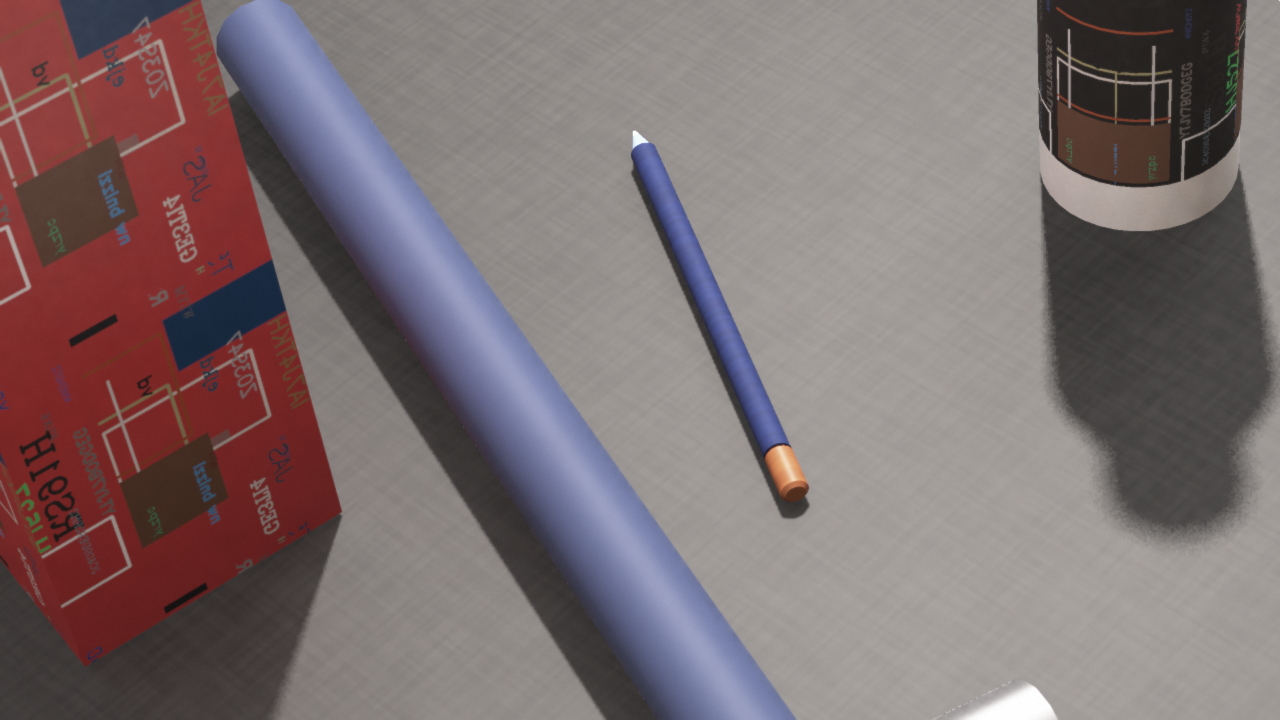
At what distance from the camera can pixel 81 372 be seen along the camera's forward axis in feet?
2.048

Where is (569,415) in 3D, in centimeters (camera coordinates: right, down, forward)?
(-1.6, 1.3, 68.3)

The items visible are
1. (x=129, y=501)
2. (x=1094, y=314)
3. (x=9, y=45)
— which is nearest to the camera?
(x=9, y=45)

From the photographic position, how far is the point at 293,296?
755 millimetres

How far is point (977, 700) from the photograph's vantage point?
24.11 inches

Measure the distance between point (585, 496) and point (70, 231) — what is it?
0.133 meters

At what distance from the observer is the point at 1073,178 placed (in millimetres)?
735

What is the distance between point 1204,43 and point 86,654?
11.72 inches

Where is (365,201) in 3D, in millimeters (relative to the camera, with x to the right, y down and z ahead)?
(-69, -40, 740)

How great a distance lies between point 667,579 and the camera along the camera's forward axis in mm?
643

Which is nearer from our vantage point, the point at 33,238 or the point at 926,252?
the point at 33,238

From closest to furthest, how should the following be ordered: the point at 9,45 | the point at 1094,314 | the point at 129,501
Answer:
1. the point at 9,45
2. the point at 129,501
3. the point at 1094,314

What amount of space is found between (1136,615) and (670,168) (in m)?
0.190

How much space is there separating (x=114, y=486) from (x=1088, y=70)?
0.250 m

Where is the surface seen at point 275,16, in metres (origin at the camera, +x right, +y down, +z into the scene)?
(-0.098, -0.093, 0.795)

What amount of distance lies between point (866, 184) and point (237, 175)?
200 millimetres

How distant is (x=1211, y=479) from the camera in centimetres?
67.8

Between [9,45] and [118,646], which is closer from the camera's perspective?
[9,45]

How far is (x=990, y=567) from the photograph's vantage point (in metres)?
0.668

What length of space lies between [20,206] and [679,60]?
0.844ft

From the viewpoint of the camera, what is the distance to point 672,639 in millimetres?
631

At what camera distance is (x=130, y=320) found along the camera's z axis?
2.049 ft

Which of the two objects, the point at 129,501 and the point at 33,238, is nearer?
the point at 33,238
